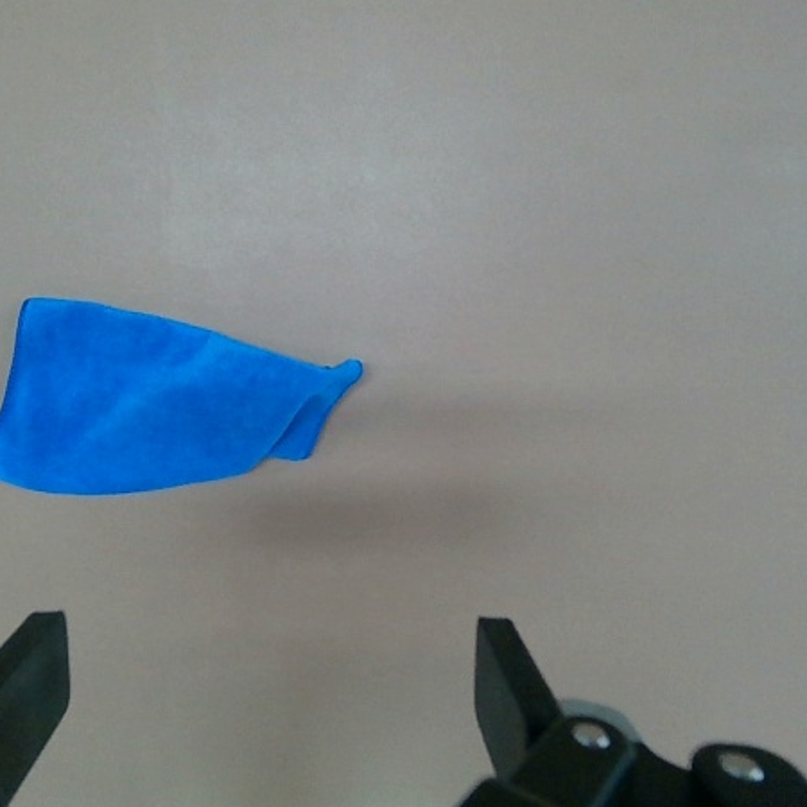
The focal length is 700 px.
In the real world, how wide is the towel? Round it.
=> 14 cm.
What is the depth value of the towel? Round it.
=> 56 cm.
